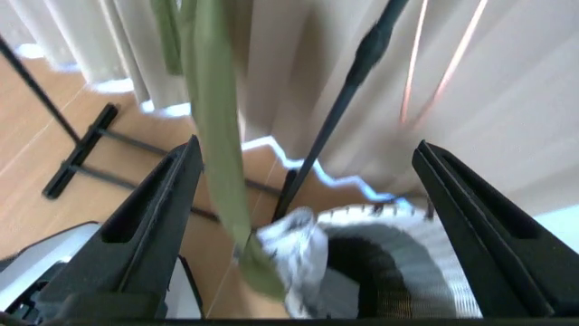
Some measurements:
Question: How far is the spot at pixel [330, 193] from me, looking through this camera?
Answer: Somewhere near 1139mm.

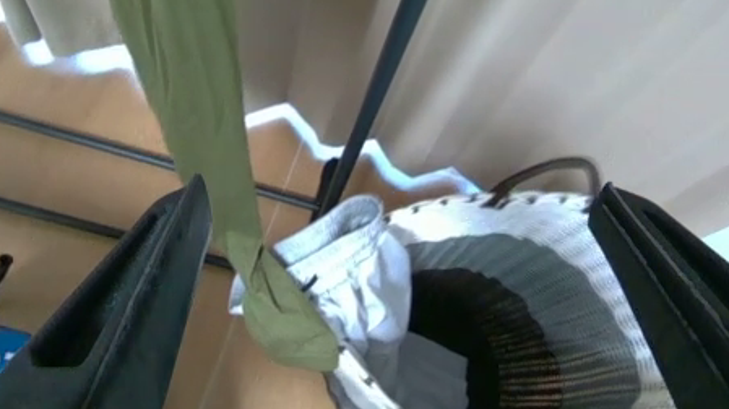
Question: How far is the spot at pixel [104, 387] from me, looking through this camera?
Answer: Somewhere near 104mm.

